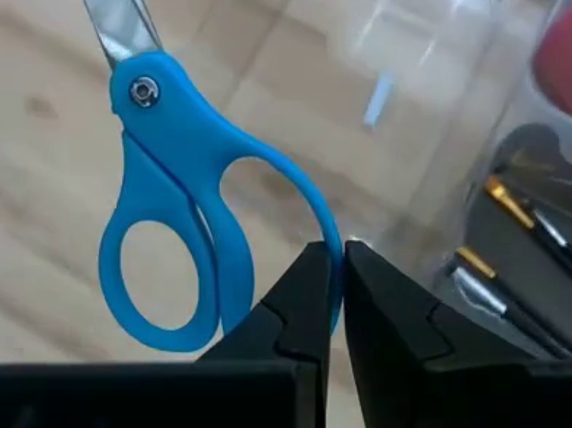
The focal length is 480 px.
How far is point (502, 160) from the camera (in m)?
0.33
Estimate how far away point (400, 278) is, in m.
0.08
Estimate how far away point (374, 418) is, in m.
0.08
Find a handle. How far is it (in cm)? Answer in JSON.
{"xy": [155, 200], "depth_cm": 11.6}
